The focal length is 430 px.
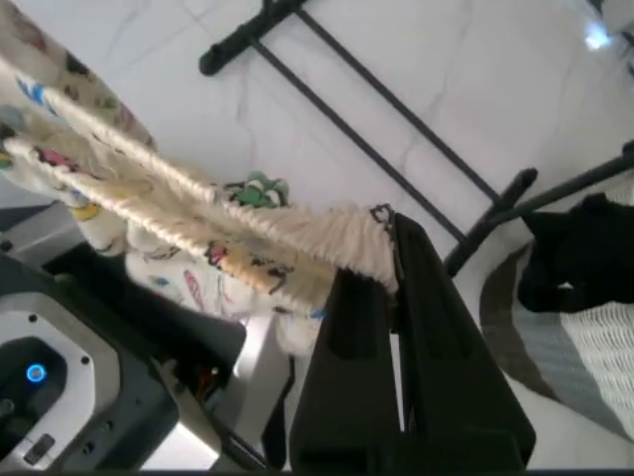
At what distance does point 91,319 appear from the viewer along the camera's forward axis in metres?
0.430

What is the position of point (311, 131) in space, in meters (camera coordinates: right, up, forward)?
(-0.012, 0.247, 1.000)

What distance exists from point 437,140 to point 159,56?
675 mm

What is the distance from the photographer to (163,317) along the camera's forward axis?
26.06 inches

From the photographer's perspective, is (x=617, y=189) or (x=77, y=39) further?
(x=77, y=39)

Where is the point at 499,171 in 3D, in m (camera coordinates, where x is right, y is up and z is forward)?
(0.464, 0.169, 1.052)

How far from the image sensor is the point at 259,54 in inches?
39.98

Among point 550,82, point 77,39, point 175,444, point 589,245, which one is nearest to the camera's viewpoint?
point 175,444

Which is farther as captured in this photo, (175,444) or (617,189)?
(617,189)

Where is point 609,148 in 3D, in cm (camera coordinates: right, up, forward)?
(80.4, 24.6, 111.1)

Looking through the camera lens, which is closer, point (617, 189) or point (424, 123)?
point (617, 189)

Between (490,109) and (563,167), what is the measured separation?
0.248 m

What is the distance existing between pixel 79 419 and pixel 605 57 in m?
1.466

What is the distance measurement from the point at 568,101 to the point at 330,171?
707mm

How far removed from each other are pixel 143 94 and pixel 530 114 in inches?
37.59

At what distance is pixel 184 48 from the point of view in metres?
0.992

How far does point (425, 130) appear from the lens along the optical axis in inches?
40.86

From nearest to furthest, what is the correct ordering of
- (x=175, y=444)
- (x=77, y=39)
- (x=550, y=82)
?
(x=175, y=444), (x=77, y=39), (x=550, y=82)

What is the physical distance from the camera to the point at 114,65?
3.150 ft

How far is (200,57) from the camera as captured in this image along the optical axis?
99.0 cm

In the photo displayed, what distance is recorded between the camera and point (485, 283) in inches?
38.85

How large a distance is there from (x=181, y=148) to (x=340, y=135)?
1.167 feet

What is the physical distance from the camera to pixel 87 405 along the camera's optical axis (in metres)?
0.399
